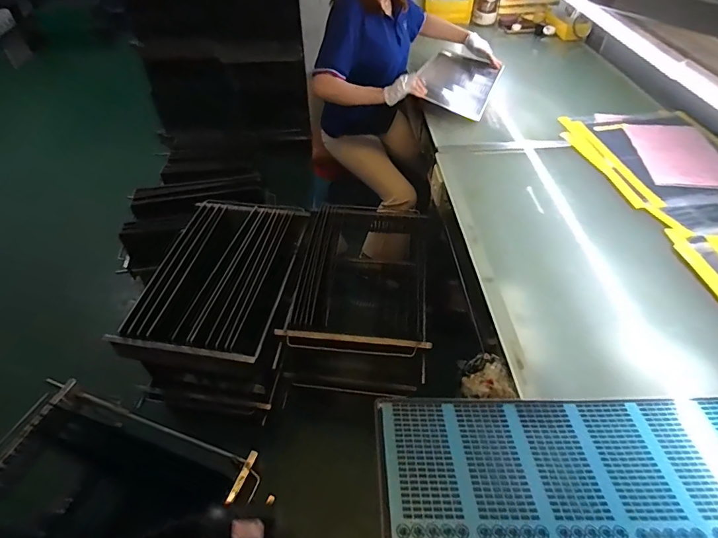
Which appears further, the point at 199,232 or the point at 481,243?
the point at 199,232

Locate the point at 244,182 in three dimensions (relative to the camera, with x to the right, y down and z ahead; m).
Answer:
(-0.520, -0.397, 1.920)

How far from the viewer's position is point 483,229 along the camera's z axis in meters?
1.015

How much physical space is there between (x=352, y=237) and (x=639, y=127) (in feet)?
3.558

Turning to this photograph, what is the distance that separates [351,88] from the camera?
53.21 inches

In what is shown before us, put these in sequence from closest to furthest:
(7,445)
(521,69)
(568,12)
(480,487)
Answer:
(480,487) → (7,445) → (568,12) → (521,69)

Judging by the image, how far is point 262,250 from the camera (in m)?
1.321

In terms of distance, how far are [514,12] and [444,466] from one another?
2240 mm

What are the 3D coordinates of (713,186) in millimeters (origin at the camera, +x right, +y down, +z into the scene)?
(929, -216, 1102)

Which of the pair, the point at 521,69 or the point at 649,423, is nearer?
the point at 649,423

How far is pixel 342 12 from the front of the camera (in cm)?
134.0

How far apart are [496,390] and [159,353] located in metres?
0.930

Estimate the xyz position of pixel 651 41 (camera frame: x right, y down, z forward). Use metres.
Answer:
(0.757, -0.589, 1.089)

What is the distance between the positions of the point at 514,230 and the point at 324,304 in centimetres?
54.1

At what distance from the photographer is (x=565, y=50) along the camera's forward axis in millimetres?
1959

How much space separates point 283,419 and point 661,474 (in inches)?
39.92

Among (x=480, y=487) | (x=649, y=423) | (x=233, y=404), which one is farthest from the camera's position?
(x=233, y=404)

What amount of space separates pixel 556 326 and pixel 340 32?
3.638 ft

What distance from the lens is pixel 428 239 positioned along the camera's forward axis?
4.782 feet

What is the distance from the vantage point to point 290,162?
8.282ft

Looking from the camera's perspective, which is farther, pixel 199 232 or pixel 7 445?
pixel 199 232

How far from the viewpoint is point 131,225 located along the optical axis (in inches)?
70.62

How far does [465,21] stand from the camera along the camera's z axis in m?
2.095
